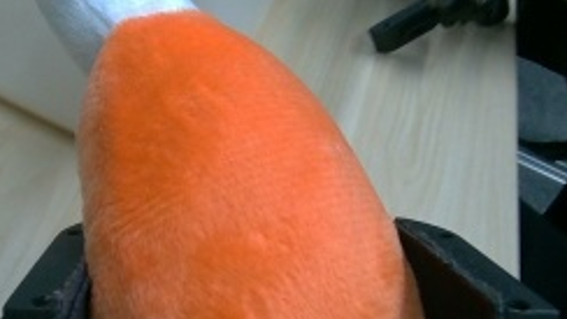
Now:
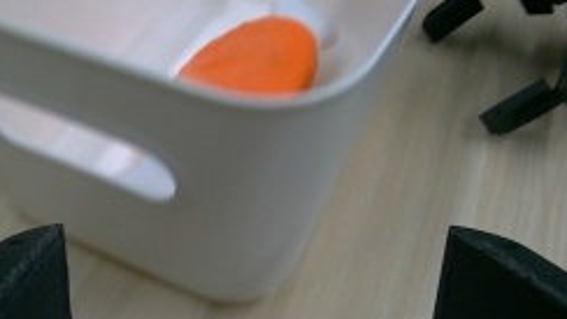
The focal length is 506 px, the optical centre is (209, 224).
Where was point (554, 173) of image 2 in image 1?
[427, 91]
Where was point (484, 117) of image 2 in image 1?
[373, 30]
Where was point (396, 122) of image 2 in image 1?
[294, 29]
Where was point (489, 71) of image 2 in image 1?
[379, 4]
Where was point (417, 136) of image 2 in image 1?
[312, 43]
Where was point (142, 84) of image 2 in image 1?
out of view
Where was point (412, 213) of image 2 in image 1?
hidden
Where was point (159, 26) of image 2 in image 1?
out of view
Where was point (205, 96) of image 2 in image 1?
out of view
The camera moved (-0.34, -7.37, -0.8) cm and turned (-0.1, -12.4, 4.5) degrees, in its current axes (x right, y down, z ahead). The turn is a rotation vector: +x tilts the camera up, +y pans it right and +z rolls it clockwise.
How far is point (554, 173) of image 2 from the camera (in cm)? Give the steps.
In image 1: (427, 91)
Lens distortion: small
With the camera's turn undone = (427, 91) rotated by (0.1, 12.4, -4.5) degrees = (559, 49)
Shift in y = 49 - 173 = -124 px
Pixels from centre = 49 - 224 = -175 px
Depth = (focal length * move down - pixels from centre * move ahead) / shift = (506 * (-7.37) - (-175) * (-0.8)) / (-124) = (-3729.22 - 140) / (-124) = -3869.22 / (-124) = 31.2 cm
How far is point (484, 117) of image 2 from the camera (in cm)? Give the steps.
In image 1: (373, 30)
Lens distortion: small
With the camera's turn undone = (373, 30) rotated by (0.1, 12.4, -4.5) degrees = (487, -8)
Shift in y = -8 - 117 = -125 px
Pixels from centre = -8 - 224 = -232 px
Depth = (focal length * move down - pixels from centre * move ahead) / shift = (506 * (-7.37) - (-232) * (-0.8)) / (-125) = (-3729.22 - 185.6) / (-125) = -3914.82 / (-125) = 31.3 cm
